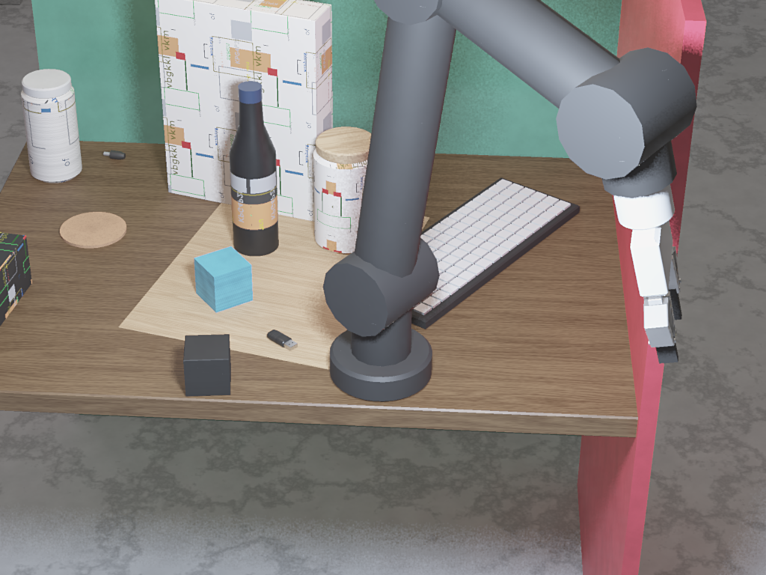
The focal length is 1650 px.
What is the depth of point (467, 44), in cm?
246.3
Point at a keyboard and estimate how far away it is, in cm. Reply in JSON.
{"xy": [486, 241], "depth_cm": 216.4}
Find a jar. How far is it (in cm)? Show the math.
Location: (51, 126)
Opposite edges: (44, 70), (58, 182)
Apparent span = sqrt((58 - 44)^2 + (182 - 70)^2) = 113 px
Actual span: about 15.6 cm
Depth = focal length * actual span / apparent span = 1650 * 15.6 / 113 = 227.8 cm
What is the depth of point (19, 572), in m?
2.549
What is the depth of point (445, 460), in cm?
278.6
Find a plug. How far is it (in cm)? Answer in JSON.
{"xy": [281, 339], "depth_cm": 198.5}
